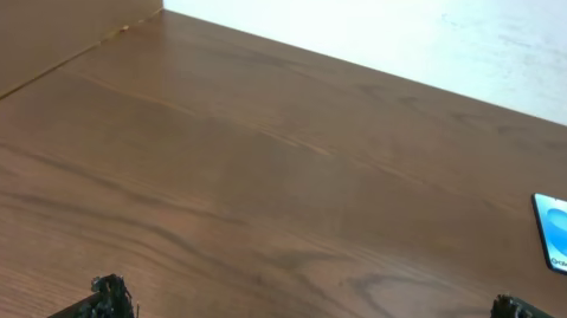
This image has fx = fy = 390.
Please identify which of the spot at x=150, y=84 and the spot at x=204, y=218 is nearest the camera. the spot at x=204, y=218
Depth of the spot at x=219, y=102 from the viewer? 689 mm
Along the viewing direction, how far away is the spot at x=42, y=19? 651 mm
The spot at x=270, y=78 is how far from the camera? 775 mm
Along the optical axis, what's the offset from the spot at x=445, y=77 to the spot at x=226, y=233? -338 mm
